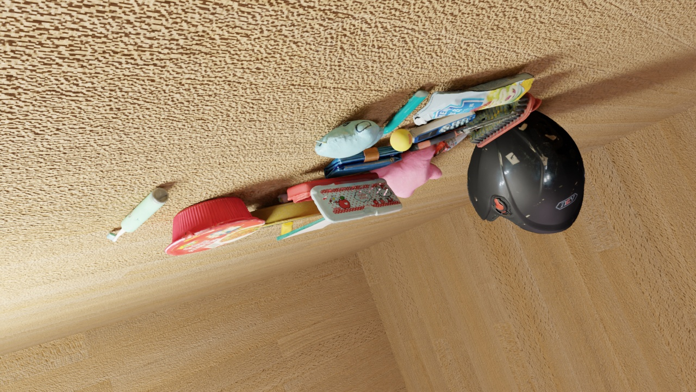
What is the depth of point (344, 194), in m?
0.929
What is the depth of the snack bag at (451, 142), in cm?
103.5
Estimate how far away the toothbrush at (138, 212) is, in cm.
81.7
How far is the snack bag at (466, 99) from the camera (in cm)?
81.4
